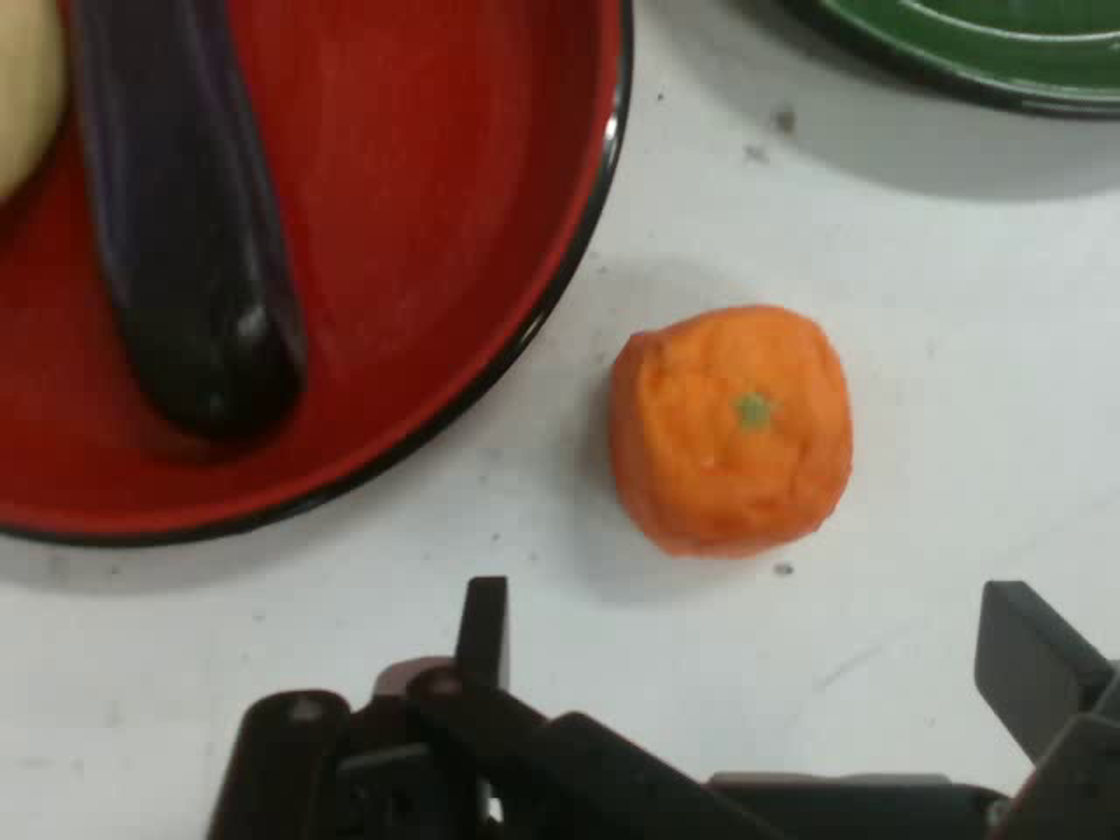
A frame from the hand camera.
If you rotated this photo by 180 degrees, would the eggplant at x=193, y=249 be the higher of the two, compared with the orange at x=728, y=398?

no

Ranking the objects by how close they appear to the image's bottom edge, closest first, does the orange at x=728, y=398 rank above the eggplant at x=193, y=249?

yes

If a divider were set up midway between the orange at x=728, y=398 and the eggplant at x=193, y=249, which compartment would the orange at x=728, y=398 end up in, from the camera's view: right or left?

right

Packing a shelf left to right in the order shown in the photo, does the eggplant at x=193, y=249 go in before or after the orange at x=728, y=398?

before

